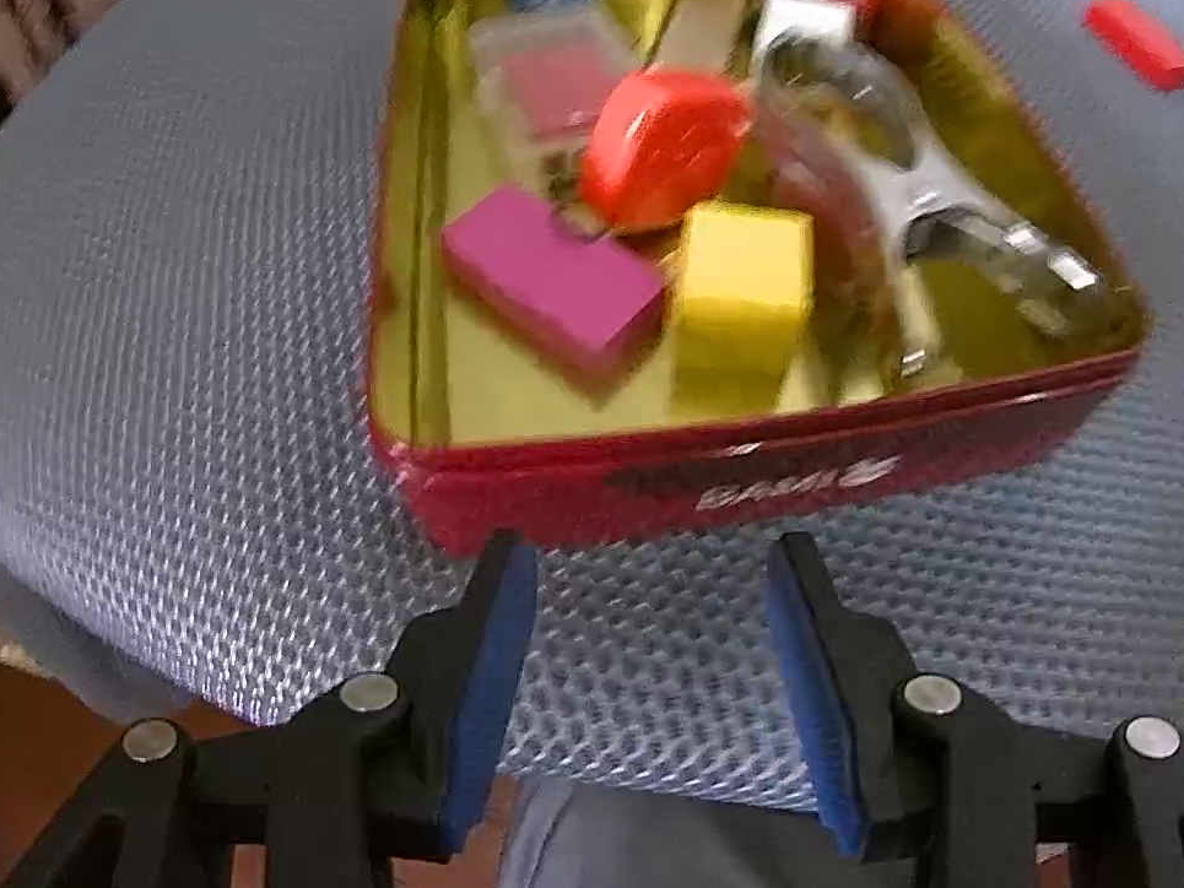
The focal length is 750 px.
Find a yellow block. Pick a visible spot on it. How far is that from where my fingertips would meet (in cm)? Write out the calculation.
Where the fingertips would meet: pixel (641, 533), depth ≈ 13.1 cm
Yellow block: pixel (739, 312), depth ≈ 17.5 cm
Forward = object depth − fingertip depth = 17.5 − 13.1 = 4.4 cm
Right of the fingertips ≈ 2.3 cm
Down from the fingertips ≈ -4.1 cm
Total distance = √(forward² + right² + down²) = √(4.4² + 2.3² + (-4.1)²) = 6.4 cm
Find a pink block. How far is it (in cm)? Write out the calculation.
Position in the image: (576, 294)
Opposite edges: (459, 216), (647, 342)
Size in the image = √((647 − 459)² + (342 − 216)²) = 226 px
Real size ≈ 6.3 cm
Depth = focal length × real size ÷ size in the image = 750 × 6.3 ÷ 226 = 20.9 cm
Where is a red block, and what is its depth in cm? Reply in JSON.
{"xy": [1135, 34], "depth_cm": 29.4}
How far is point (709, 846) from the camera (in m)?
0.150
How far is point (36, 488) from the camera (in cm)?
17.6
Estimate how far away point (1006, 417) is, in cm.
15.4
